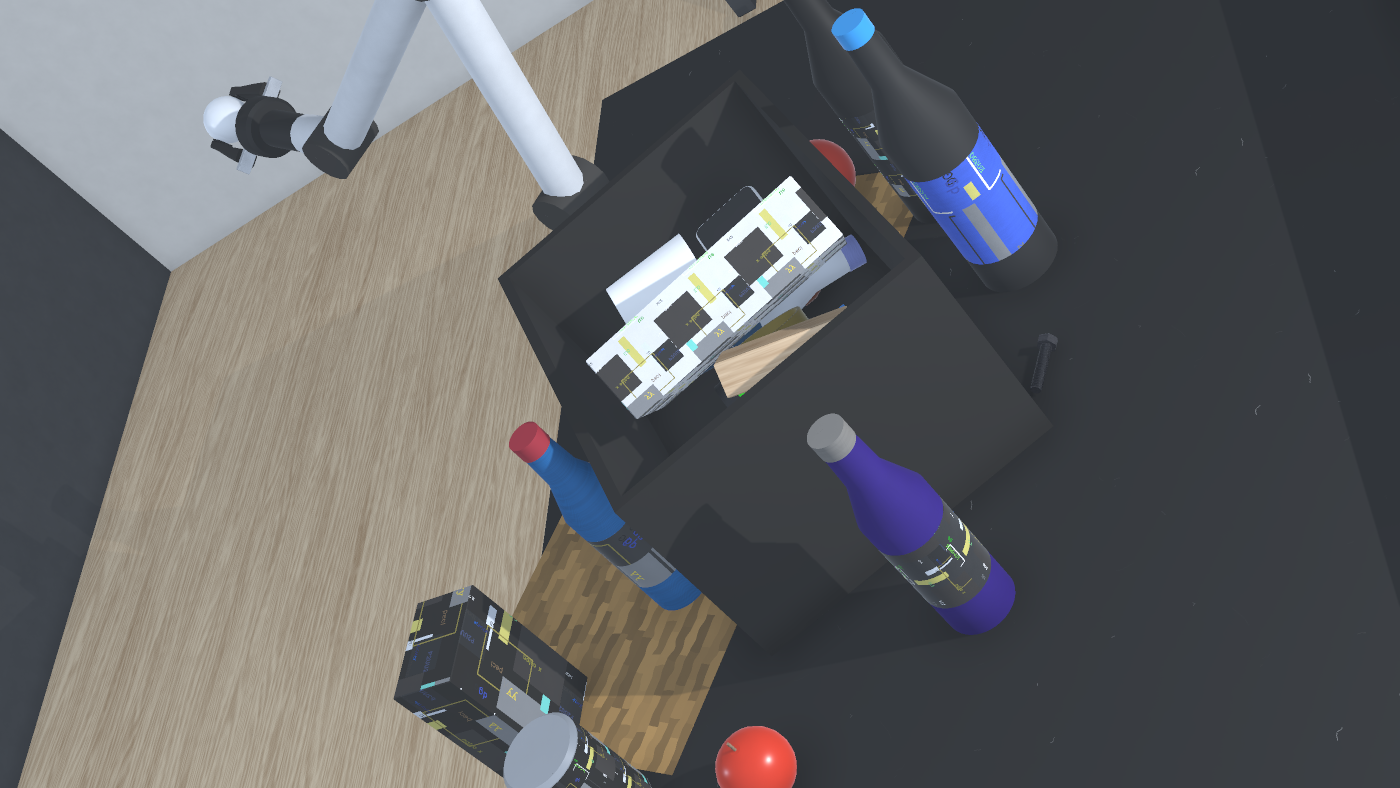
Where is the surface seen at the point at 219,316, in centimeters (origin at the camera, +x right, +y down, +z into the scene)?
(-136.7, -22.1, 483.2)

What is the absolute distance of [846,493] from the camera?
1.349 m

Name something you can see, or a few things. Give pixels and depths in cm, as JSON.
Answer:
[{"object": "bottle", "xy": [916, 531], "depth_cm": 121.8}, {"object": "ball", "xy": [222, 118], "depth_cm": 203.9}]

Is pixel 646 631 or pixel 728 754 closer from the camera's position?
pixel 728 754

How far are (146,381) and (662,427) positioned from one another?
352.6 cm

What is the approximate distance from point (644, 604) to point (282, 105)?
32.16 inches

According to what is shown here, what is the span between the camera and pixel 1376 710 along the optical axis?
1075mm

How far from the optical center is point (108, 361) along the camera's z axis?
4817 millimetres

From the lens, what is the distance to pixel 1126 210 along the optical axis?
148.9 cm

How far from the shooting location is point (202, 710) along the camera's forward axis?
3.641 m

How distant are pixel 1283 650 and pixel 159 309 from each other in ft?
14.705

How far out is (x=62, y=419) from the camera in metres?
4.556

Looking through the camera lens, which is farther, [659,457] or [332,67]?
[332,67]

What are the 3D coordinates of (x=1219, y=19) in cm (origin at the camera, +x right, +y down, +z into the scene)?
(48.1, -34.7, 157.2)

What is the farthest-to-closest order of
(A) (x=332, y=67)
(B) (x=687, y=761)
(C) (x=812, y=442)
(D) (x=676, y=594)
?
(A) (x=332, y=67)
(D) (x=676, y=594)
(B) (x=687, y=761)
(C) (x=812, y=442)

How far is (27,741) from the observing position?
3.983 m

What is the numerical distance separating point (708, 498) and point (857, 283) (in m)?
0.412

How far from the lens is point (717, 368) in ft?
4.565
